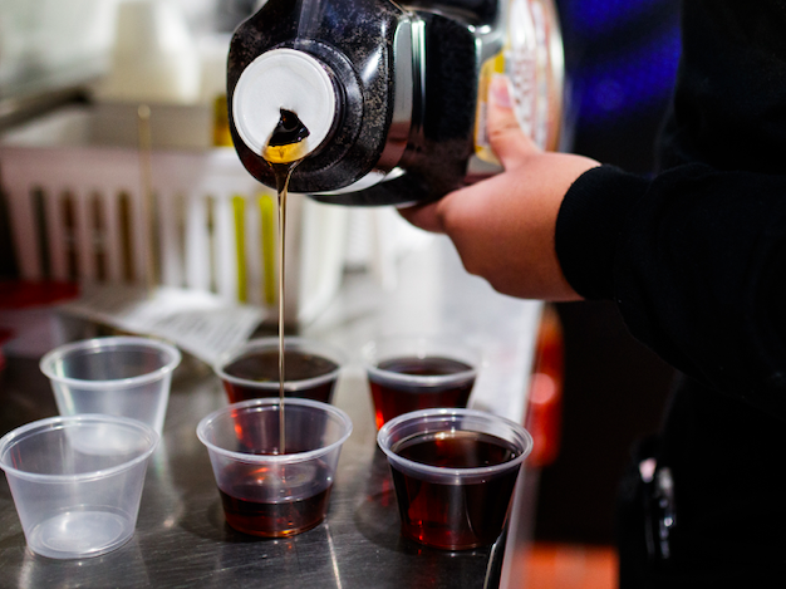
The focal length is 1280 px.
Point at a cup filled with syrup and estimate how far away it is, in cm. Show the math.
Pixel: (455, 475)
Endpoints: (448, 408), (460, 549)
Apparent size = √((460 - 448)² + (549 - 408)²) = 142 px
Actual size ≈ 6.6 cm
Distance = focal length × actual size / apparent size = 1280 × 6.6 / 142 = 59.5 cm
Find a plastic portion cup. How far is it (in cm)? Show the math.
Pixel: (77, 481)
Endpoints: (21, 524), (150, 426)
Apparent size = √((150 - 21)² + (524 - 426)²) = 162 px
Actual size ≈ 7.7 cm
Distance = focal length × actual size / apparent size = 1280 × 7.7 / 162 = 60.8 cm
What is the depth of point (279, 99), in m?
0.551
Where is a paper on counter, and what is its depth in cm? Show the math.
Pixel: (171, 317)
Endpoints: (57, 307), (253, 330)
Apparent size = √((253 - 57)² + (330 - 307)²) = 197 px
Actual size ≈ 13.0 cm
Distance = focal length × actual size / apparent size = 1280 × 13.0 / 197 = 84.5 cm
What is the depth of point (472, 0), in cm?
69.6
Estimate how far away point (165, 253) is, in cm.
89.1
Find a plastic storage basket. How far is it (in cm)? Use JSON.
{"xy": [181, 216], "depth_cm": 88.3}
